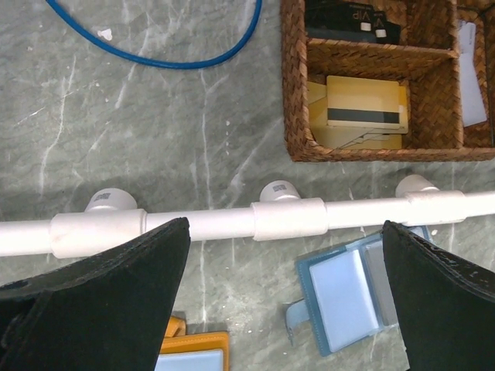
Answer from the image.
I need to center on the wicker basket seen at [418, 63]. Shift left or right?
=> Right.
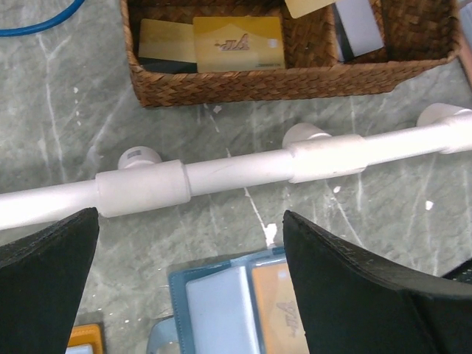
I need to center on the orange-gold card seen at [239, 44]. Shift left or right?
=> Right.
